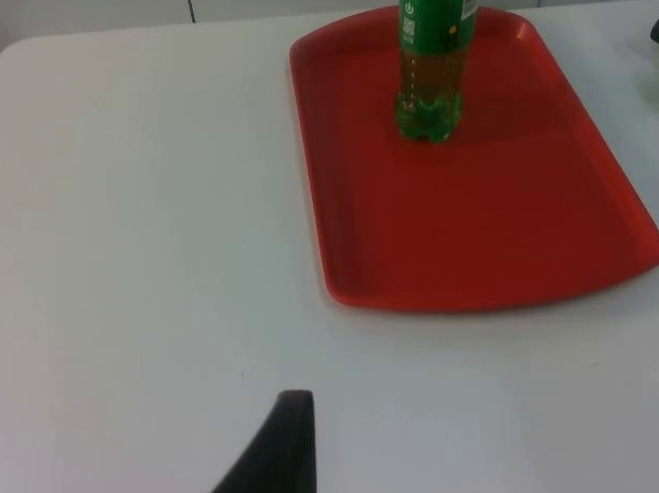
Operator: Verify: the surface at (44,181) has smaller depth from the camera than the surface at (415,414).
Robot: No.
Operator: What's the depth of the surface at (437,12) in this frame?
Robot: 48.3 centimeters.
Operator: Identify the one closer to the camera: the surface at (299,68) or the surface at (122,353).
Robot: The surface at (122,353).
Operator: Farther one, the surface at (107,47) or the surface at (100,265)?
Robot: The surface at (107,47).
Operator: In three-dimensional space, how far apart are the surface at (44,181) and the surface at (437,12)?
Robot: 35.9 centimeters.
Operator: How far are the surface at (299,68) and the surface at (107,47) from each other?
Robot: 21.8 centimeters.
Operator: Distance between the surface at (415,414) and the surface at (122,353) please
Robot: 20.6 centimeters.
